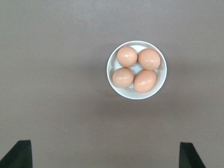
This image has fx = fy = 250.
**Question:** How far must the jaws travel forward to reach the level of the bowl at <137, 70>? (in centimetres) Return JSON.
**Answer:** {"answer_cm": 36.6}

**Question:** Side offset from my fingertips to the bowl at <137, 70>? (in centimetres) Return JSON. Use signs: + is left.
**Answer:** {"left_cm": -4.1}

